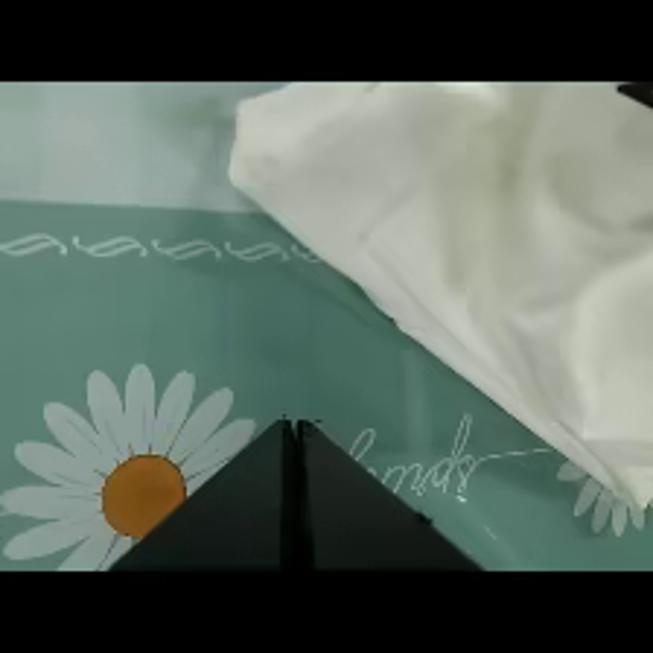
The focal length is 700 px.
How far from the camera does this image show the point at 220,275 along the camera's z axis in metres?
0.330

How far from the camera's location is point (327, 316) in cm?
35.5

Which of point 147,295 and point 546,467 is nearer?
point 147,295

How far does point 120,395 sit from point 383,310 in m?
0.141

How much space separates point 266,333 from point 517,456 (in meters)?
0.176

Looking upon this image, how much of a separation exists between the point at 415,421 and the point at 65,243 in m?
0.200

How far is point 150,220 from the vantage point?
12.42 inches

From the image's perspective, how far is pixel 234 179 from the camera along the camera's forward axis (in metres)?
0.332

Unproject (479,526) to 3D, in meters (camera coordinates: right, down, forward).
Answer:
(0.100, 0.108, 0.400)

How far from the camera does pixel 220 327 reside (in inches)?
12.98

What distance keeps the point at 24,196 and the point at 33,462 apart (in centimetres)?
11.1

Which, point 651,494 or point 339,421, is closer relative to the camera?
point 339,421

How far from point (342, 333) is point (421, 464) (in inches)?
3.42

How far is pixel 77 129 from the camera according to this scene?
0.302 m

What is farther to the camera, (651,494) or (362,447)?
(651,494)

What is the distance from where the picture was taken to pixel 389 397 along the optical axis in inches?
14.64

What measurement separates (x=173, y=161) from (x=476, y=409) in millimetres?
214

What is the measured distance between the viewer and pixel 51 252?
29.7cm

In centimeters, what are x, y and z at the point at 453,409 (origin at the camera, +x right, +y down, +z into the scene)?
(8.3, 4.0, 39.1)

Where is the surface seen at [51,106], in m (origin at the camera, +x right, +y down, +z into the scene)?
(-0.108, -0.099, 0.298)

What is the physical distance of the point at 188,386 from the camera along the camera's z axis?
32.3 centimetres
